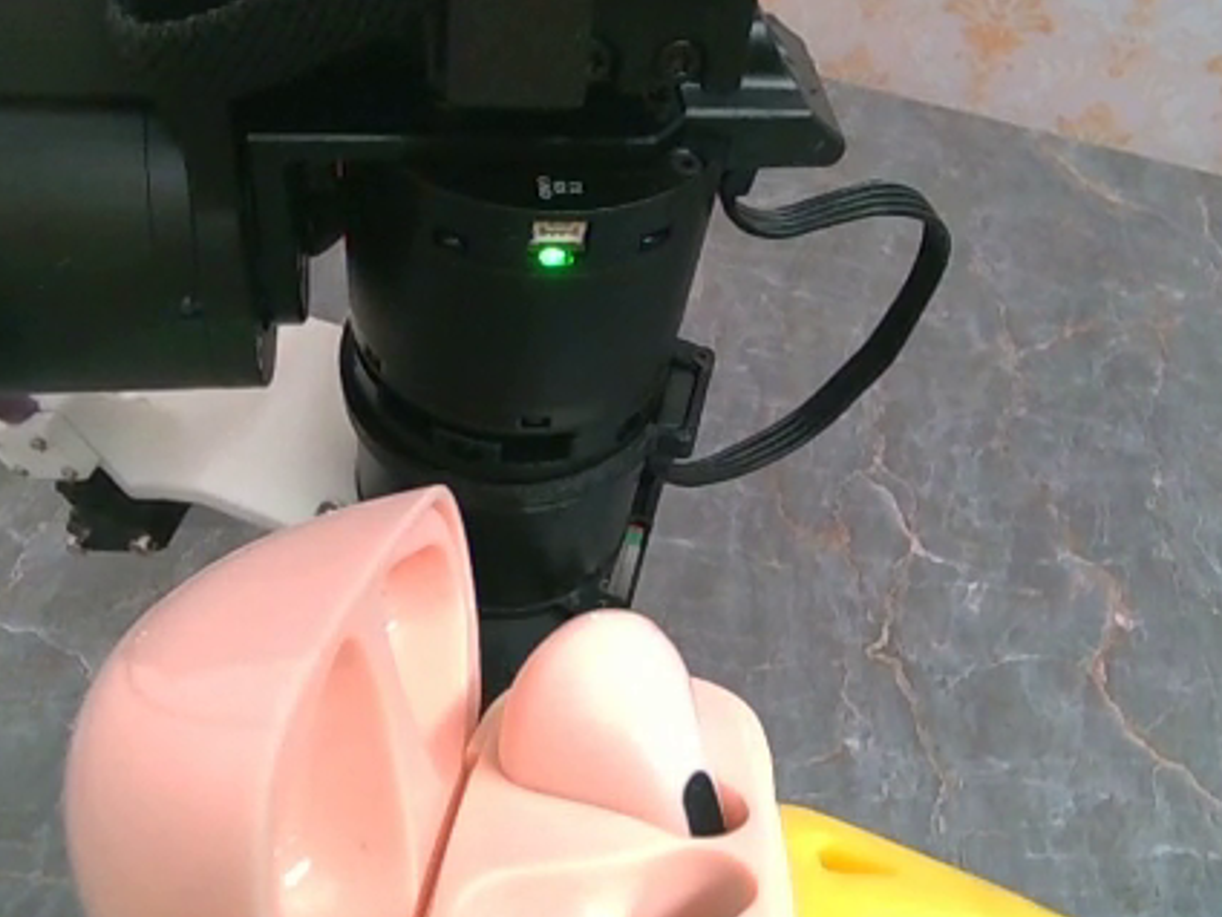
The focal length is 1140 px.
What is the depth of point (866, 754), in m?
0.315
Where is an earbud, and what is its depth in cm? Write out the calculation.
Pixel: (600, 722)
Opposite edges: (602, 805), (656, 629)
Span in pixels = √((656 − 602)² + (805 − 629)²) = 184 px
Physical span ≈ 1.2 cm
Depth = focal length × physical span ÷ span in pixels = 1140 × 1.2 ÷ 184 = 7.4 cm
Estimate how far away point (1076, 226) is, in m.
0.532
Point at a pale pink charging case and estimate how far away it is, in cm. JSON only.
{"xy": [318, 872], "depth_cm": 6.0}
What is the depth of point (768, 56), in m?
0.149
